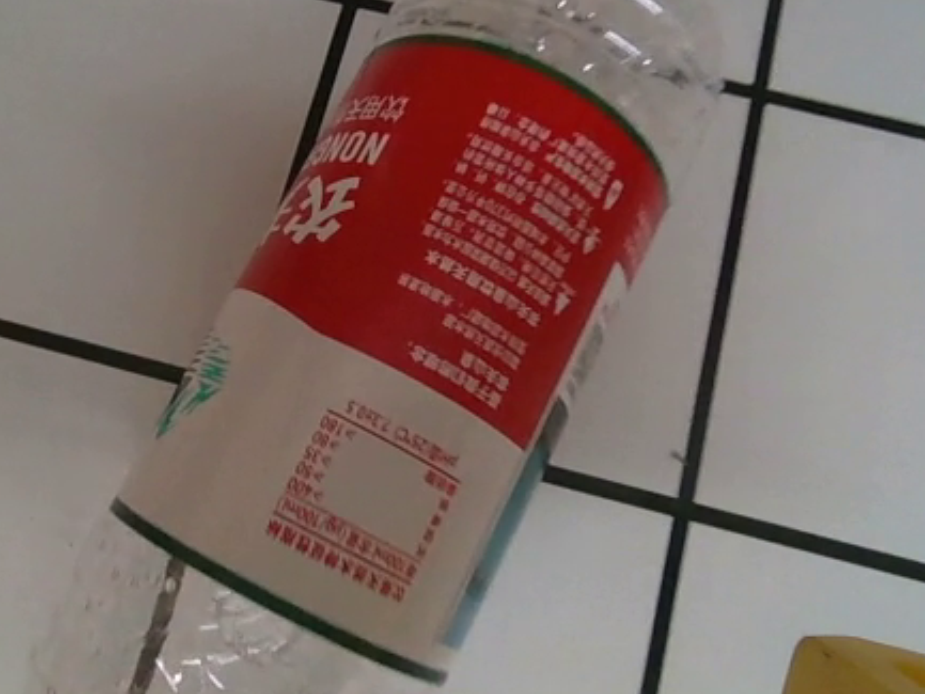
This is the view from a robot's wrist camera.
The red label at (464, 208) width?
Approximately 0.053 m.
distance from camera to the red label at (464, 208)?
Approximately 0.126 m.
